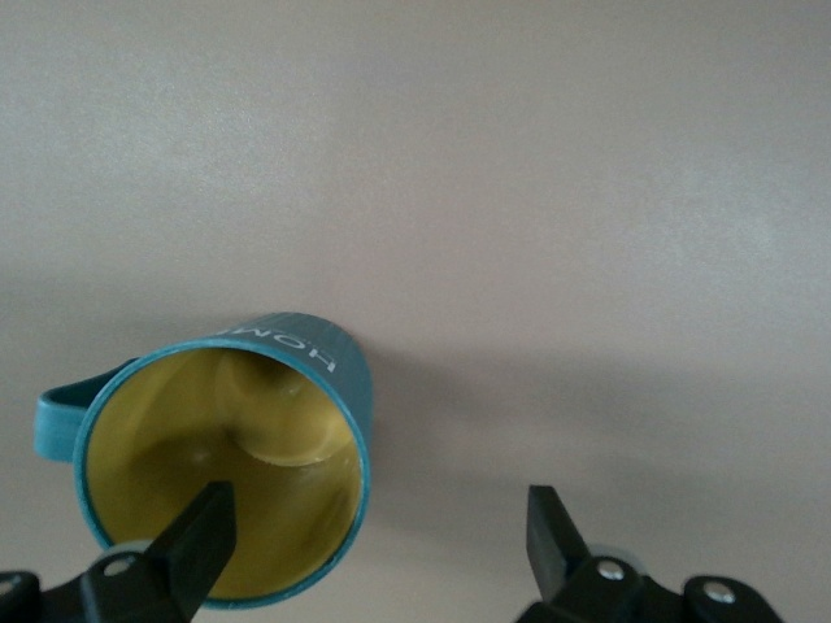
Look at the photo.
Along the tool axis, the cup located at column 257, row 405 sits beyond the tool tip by 7.6 cm.
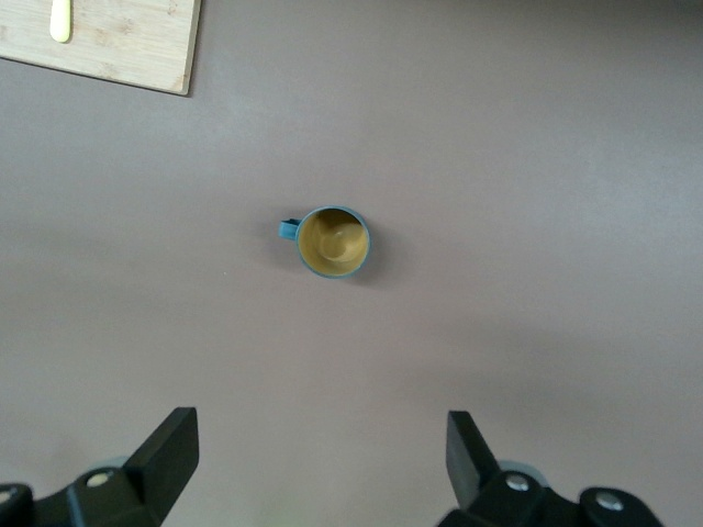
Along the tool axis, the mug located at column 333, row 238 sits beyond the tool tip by 41.3 cm.
